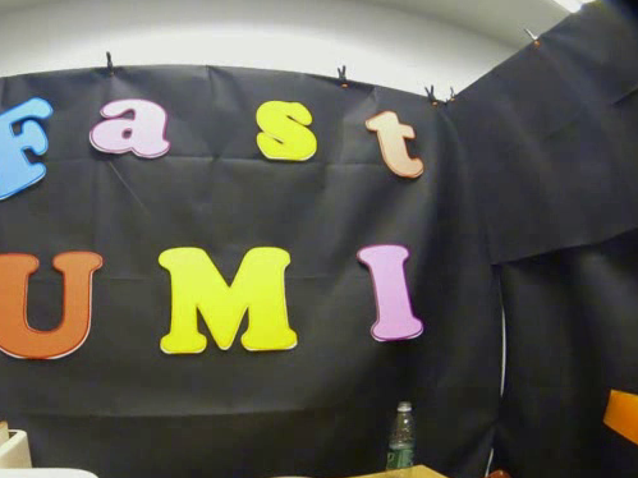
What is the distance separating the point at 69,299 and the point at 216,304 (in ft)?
1.159

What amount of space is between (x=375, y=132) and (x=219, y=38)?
679 millimetres

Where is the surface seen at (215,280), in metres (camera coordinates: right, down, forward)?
(-0.249, 0.114, 0.958)

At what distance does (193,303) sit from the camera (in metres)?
0.916

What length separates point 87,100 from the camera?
998mm

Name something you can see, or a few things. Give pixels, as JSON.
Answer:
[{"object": "water bottle", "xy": [400, 444]}]

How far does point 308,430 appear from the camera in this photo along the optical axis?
2.953 feet

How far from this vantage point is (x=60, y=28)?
3.760 feet

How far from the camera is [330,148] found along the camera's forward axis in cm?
119.0

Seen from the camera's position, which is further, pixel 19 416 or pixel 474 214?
pixel 474 214

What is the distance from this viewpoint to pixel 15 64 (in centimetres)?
98.6

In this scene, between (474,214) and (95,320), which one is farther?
(474,214)

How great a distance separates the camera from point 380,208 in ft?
3.841

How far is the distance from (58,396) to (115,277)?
0.350m

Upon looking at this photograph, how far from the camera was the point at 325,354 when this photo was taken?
977mm

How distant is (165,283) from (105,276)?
0.479 ft

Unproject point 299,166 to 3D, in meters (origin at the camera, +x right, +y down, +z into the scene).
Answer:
(-0.041, -0.225, 1.127)

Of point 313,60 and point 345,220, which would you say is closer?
point 345,220
